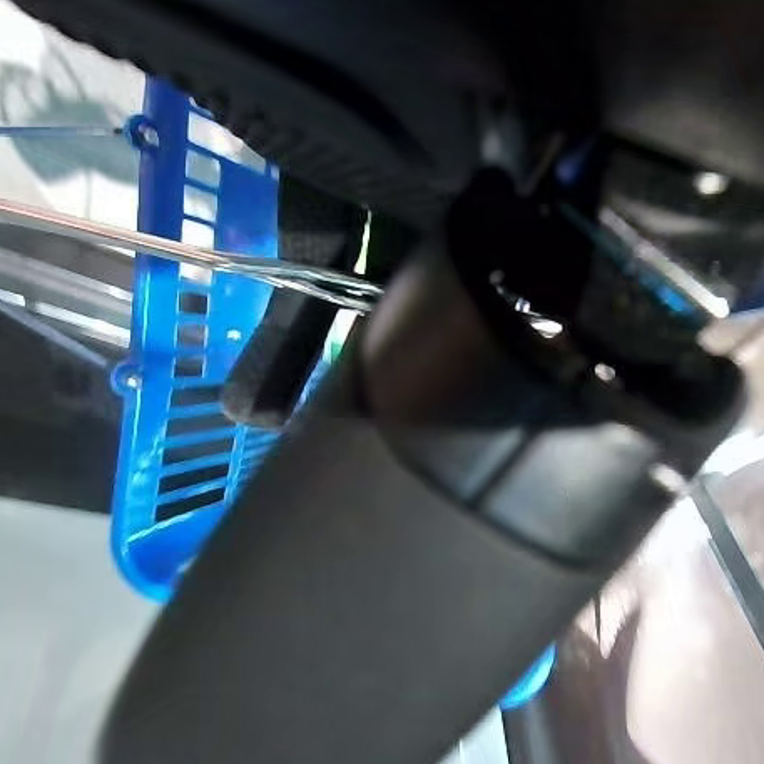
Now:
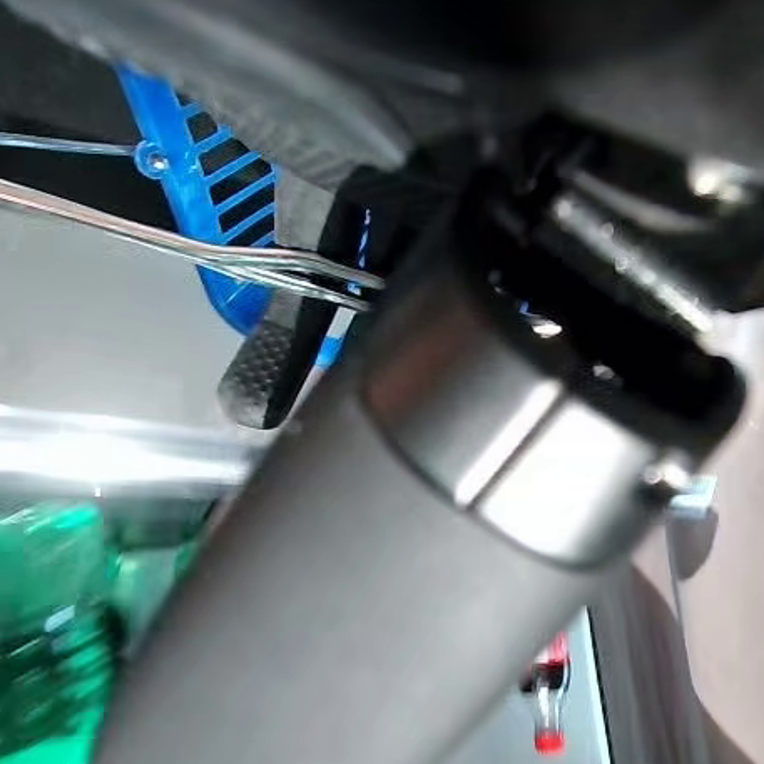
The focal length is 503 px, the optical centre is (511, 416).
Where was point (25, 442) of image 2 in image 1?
out of view
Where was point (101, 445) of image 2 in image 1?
out of view
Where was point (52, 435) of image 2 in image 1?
out of view
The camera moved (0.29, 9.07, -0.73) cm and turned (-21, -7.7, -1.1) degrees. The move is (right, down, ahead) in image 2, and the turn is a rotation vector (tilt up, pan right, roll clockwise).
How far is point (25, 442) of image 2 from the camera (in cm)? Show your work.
Match in image 1: out of view, so can't triangulate
Depth by eye ≈ 31.8 cm
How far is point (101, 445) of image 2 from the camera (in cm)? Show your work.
Match in image 1: out of view, so can't triangulate
Depth by eye ≈ 33.6 cm
